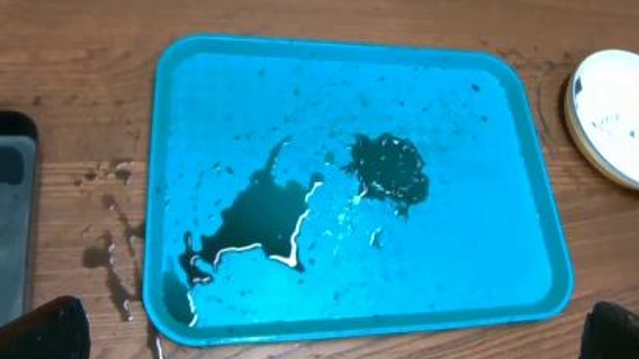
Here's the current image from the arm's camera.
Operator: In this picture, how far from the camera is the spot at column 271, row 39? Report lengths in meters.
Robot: 0.54m.
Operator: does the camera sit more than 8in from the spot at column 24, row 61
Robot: Yes.
